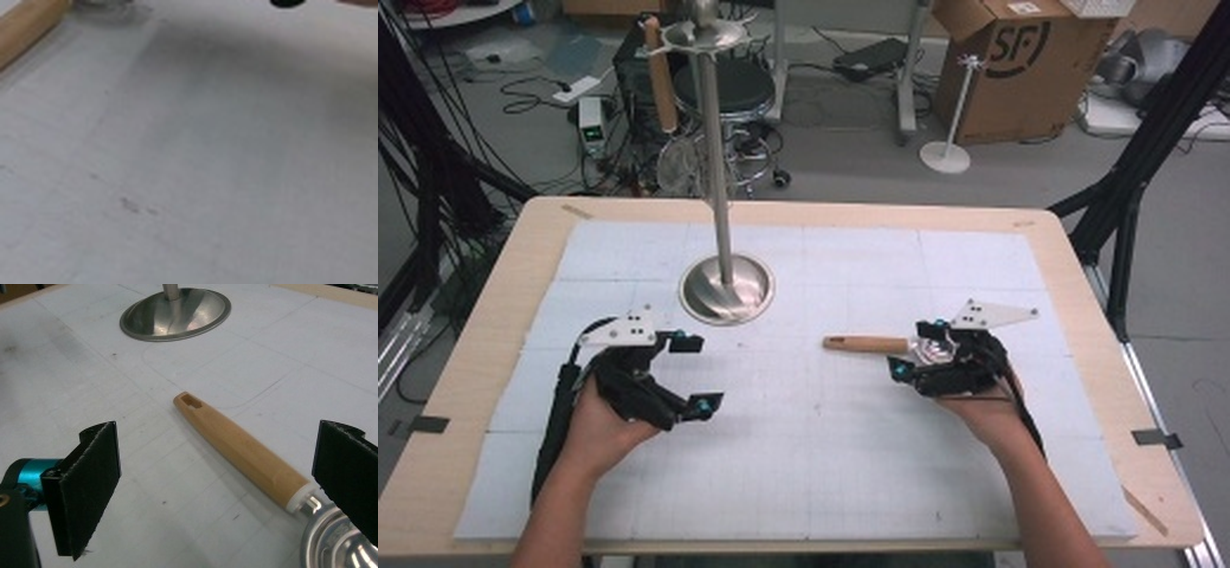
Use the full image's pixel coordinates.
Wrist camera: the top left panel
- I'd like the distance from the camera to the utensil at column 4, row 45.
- 292mm.
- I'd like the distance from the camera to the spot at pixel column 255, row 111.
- 359mm.
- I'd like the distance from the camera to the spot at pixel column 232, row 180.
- 299mm.
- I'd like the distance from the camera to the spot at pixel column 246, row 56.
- 413mm.
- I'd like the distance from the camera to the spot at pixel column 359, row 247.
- 294mm.
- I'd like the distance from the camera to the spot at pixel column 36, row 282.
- 206mm.
